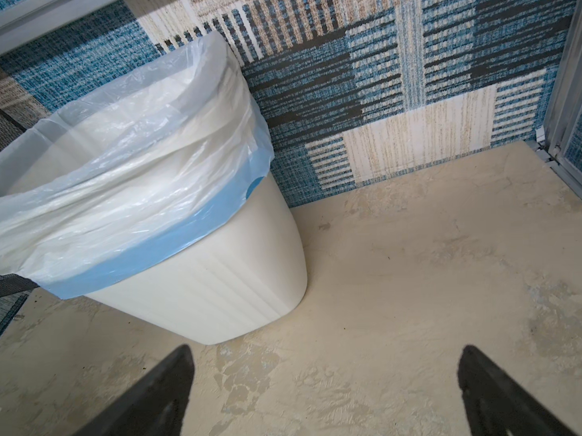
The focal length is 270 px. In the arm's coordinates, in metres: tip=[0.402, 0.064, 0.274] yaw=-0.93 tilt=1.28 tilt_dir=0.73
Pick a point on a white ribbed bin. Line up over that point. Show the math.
White ribbed bin: at (231, 284)
Where the gripper would land: below the image
Error right in the image ≈ -0.146 m
Error up in the image ≈ 0.132 m
Image right, in the arm's axes = (cos(yaw), sin(yaw)) = (cos(-0.93), sin(-0.93)) = (0.598, -0.802)
Image up, in the arm's axes = (-sin(yaw), cos(yaw)) = (0.802, 0.598)
Move = error right × image right + error up × image up = -0.146 × (0.598, -0.802) + 0.132 × (0.802, 0.598) = (0.019, 0.196) m
Target = tip + move = (0.402, 0.064) + (0.019, 0.196) = (0.421, 0.260) m
Length of the move = √(0.019² + 0.196²) = 0.197 m
Lined up before the move (within 0.02 m)? 0.197 ≥ 0.02, so no
